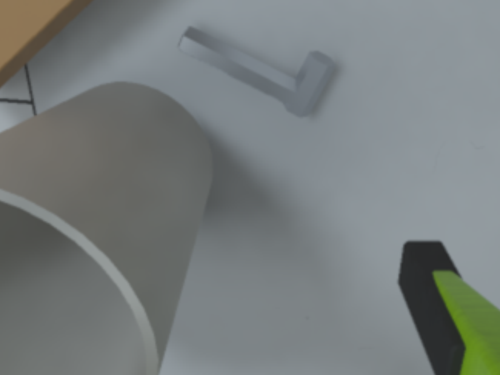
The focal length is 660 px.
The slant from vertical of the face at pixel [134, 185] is 8°.
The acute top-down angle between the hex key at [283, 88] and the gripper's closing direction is 22°.
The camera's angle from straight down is 33°.
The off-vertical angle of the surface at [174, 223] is 8°.
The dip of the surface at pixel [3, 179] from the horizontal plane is 82°.
